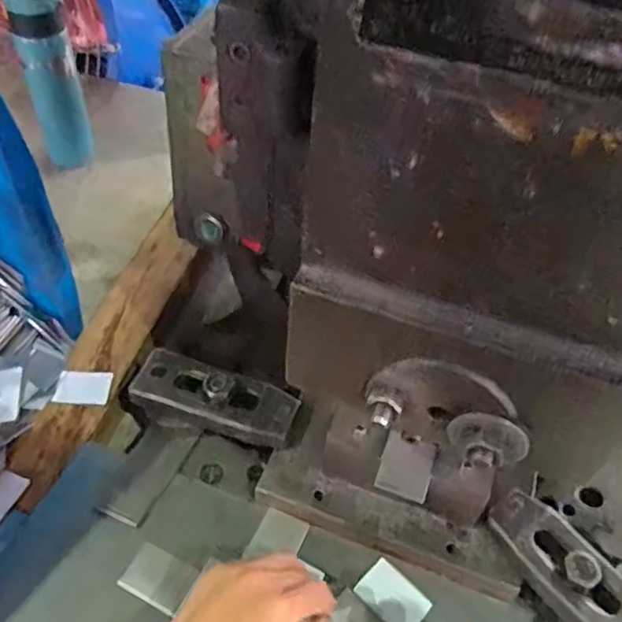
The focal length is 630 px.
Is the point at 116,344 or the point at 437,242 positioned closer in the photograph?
the point at 437,242

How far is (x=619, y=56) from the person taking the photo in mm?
199

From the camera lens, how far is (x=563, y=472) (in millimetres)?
535

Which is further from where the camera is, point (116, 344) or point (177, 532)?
point (116, 344)

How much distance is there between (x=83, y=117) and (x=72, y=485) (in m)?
0.534

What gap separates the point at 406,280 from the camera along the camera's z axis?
0.278 meters

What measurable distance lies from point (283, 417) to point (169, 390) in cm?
9.7

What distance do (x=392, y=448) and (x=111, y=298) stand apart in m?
0.343

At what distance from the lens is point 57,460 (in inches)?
20.26

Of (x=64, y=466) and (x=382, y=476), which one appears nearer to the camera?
(x=382, y=476)

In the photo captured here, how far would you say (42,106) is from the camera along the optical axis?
2.675ft

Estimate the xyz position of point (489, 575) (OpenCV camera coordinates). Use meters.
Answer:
(0.128, 0.190, 0.455)

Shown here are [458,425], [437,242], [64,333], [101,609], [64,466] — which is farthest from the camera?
[64,333]

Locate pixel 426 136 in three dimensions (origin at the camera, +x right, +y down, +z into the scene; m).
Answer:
(0.042, -0.063, 0.228)

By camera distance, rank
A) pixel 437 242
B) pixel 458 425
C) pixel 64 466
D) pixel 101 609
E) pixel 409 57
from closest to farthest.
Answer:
pixel 409 57, pixel 437 242, pixel 458 425, pixel 101 609, pixel 64 466

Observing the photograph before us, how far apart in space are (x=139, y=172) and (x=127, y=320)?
0.282 meters

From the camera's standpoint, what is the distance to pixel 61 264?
0.566 meters

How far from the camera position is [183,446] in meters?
0.529

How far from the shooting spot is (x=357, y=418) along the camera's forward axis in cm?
46.4

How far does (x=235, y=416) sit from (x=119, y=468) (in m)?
0.103

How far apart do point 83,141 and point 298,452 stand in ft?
1.890

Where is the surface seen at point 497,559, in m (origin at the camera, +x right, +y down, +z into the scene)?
(0.135, 0.180, 0.457)

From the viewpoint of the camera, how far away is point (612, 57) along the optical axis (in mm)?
199
